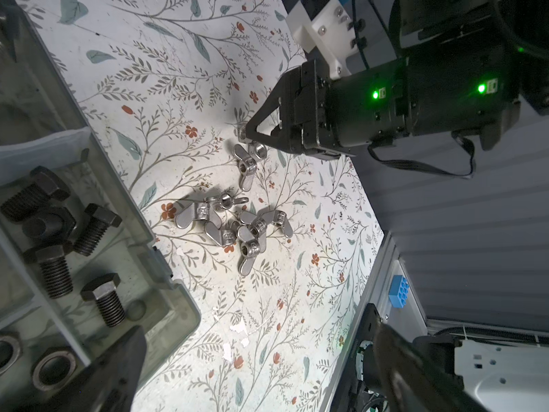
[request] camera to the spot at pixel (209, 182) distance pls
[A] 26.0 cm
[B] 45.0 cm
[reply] A
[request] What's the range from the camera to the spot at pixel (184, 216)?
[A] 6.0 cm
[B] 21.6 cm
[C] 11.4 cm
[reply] B
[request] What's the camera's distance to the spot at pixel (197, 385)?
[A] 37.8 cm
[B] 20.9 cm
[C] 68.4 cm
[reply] B
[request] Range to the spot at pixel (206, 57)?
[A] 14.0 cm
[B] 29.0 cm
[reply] B
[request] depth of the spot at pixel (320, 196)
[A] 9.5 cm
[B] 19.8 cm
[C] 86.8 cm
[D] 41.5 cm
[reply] D
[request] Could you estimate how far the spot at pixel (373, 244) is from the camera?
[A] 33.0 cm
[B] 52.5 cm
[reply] B
